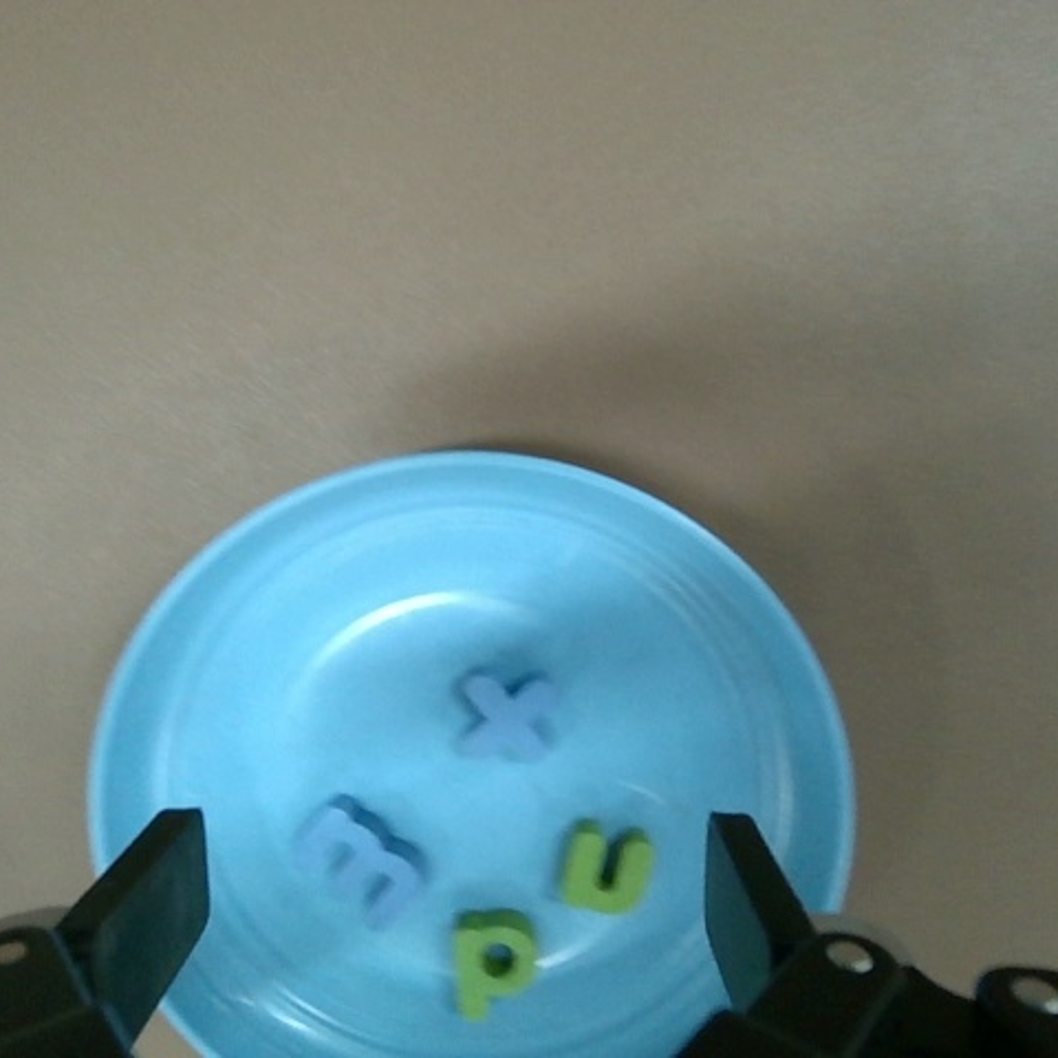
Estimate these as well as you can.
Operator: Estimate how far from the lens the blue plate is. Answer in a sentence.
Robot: The blue plate sits about 24 centimeters away.
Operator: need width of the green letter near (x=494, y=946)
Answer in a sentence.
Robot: I'd estimate 2 centimeters.
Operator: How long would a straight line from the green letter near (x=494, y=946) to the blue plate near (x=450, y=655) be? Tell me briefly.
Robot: Approximately 9 centimeters.
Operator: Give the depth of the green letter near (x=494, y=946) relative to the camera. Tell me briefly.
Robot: Approximately 25 centimeters.
